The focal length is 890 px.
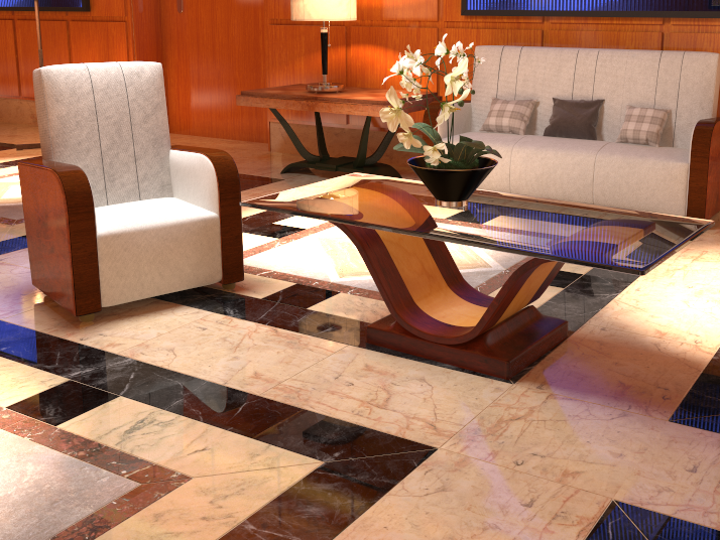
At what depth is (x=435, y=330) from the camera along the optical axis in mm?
3160

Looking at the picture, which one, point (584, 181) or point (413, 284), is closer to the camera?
point (413, 284)

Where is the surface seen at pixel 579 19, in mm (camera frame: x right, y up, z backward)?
(1422, 1622, -5620)

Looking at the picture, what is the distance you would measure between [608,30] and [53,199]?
3.68 meters

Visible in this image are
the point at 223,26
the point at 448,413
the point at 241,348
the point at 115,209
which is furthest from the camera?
the point at 223,26

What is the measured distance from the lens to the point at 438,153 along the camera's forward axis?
288 centimetres

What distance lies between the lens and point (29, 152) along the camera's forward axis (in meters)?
7.46

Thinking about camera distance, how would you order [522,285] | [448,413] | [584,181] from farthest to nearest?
[584,181] > [522,285] > [448,413]

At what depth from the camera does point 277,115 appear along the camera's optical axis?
20.6ft

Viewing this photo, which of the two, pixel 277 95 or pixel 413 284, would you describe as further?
pixel 277 95

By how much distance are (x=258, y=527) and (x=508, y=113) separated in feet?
12.8

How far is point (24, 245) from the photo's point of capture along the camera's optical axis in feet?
15.4

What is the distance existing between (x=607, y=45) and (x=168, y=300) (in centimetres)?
334

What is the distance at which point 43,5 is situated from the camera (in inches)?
331

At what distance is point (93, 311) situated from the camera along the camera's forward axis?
139 inches

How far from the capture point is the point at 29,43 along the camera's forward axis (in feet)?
28.7

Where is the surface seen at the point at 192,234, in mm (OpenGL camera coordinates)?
(-688, 149, -3713)

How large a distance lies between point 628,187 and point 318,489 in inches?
127

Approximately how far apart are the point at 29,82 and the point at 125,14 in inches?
61.4

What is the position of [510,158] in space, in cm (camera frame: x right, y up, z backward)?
(91, 67, -534)

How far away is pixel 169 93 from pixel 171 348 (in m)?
5.52

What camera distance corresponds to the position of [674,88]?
5103 mm
